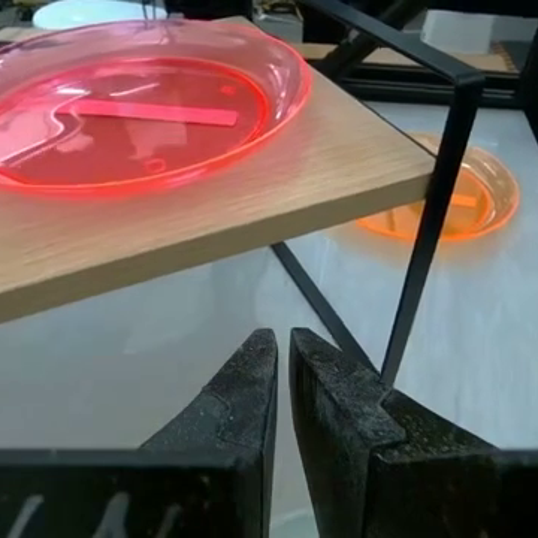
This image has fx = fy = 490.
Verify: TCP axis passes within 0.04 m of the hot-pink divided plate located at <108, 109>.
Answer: No
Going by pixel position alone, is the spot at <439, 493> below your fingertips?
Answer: Yes
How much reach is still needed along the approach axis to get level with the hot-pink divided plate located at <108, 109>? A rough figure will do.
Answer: 5 in
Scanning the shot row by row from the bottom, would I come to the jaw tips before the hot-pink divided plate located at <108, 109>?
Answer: Yes
